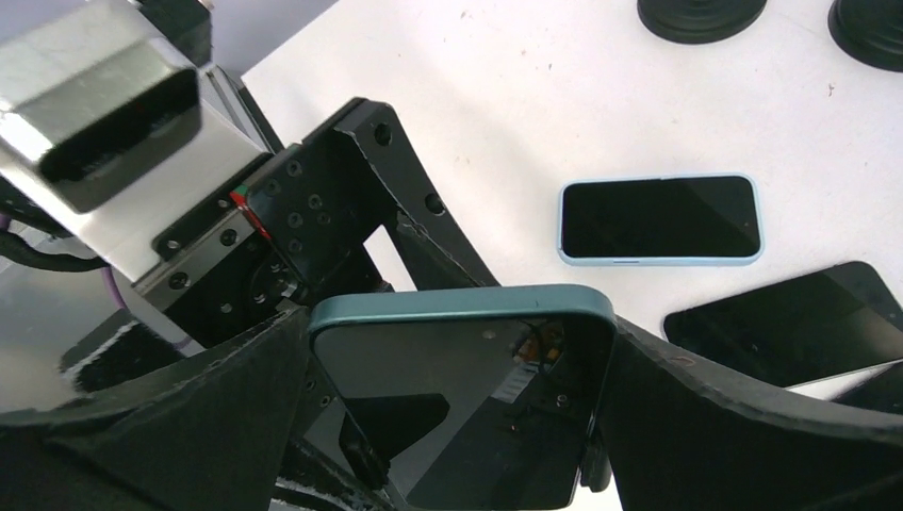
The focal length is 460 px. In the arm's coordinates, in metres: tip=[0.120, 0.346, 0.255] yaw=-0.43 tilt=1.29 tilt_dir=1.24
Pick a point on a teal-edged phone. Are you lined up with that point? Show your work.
Teal-edged phone: at (462, 367)
Where the gripper would land if lowered straight down: (448, 314)
Gap right in the image ≈ 0.009 m
Gap up in the image ≈ -0.019 m
Image right, in the arm's axes = (cos(yaw), sin(yaw)) = (cos(-0.43), sin(-0.43)) = (0.909, -0.417)
Image up, in the arm's axes = (-sin(yaw), cos(yaw)) = (0.417, 0.909)
Move = gap right * image right + gap up * image up = 0.009 * (0.909, -0.417) + (-0.019) * (0.417, 0.909) = (0.000, -0.021) m
New position = tip + move = (0.120, 0.346) + (0.000, -0.021) = (0.120, 0.325) m
Length of the move = sqrt(0.000^2 + (-0.021)^2) = 0.021 m
Lined up (within 0.02 m)? 0.021 >= 0.02, so no
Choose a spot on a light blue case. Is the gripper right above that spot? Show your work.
Light blue case: at (588, 261)
Where the gripper would land if lowered straight down: (448, 314)
Gap right in the image ≈ 0.045 m
Gap up in the image ≈ 0.103 m
Image right, in the arm's axes = (cos(yaw), sin(yaw)) = (cos(-0.43), sin(-0.43)) = (0.909, -0.417)
Image up, in the arm's axes = (-sin(yaw), cos(yaw)) = (0.417, 0.909)
Move = gap right * image right + gap up * image up = 0.045 * (0.909, -0.417) + 0.103 * (0.417, 0.909) = (0.084, 0.075) m
New position = tip + move = (0.120, 0.346) + (0.084, 0.075) = (0.204, 0.421) m
Length of the move = sqrt(0.084^2 + 0.075^2) = 0.113 m
Lined up (within 0.02 m)? 0.113 >= 0.02, so no
